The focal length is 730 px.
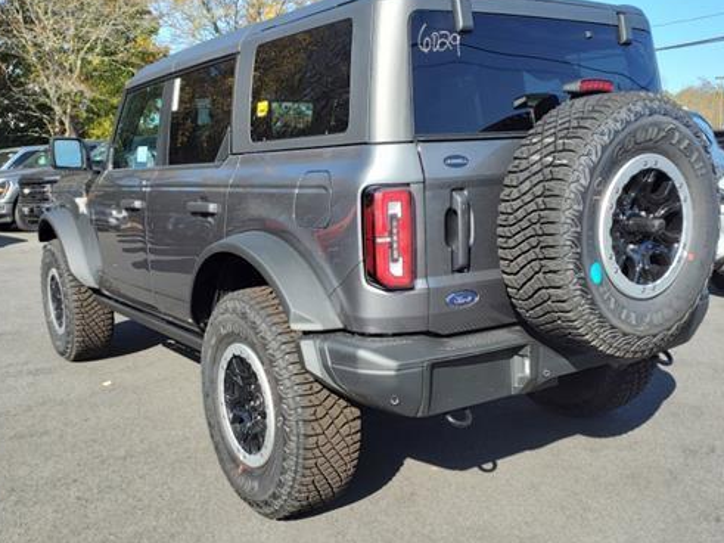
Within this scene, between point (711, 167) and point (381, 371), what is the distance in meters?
1.48

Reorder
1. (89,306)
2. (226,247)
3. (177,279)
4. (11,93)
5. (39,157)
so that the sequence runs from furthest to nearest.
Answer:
(11,93)
(39,157)
(89,306)
(177,279)
(226,247)

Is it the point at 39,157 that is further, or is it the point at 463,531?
the point at 39,157

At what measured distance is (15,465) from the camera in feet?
12.0

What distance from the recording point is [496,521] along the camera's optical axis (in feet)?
9.68

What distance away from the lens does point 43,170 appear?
48.0ft

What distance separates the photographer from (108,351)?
5.49m

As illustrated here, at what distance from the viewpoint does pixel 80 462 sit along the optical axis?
366 cm

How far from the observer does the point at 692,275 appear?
2755 millimetres

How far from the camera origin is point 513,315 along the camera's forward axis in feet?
8.98

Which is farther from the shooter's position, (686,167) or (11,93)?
(11,93)

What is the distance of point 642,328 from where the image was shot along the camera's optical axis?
8.53 ft

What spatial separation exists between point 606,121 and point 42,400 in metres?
3.81

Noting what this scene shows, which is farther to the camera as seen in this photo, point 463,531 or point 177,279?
point 177,279

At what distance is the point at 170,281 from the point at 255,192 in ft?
3.54

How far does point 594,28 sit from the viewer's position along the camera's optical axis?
3.20 m

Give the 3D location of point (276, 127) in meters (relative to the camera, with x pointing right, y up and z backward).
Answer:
(-0.37, 0.61, -3.11)

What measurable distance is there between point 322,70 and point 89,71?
23835 millimetres

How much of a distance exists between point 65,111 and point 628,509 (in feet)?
83.3

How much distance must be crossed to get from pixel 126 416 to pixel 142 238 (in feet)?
3.49

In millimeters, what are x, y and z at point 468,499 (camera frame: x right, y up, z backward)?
(456, -979, -3147)

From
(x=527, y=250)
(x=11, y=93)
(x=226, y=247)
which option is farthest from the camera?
(x=11, y=93)

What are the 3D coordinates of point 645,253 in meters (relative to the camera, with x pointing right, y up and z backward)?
(1.05, 0.07, -2.71)
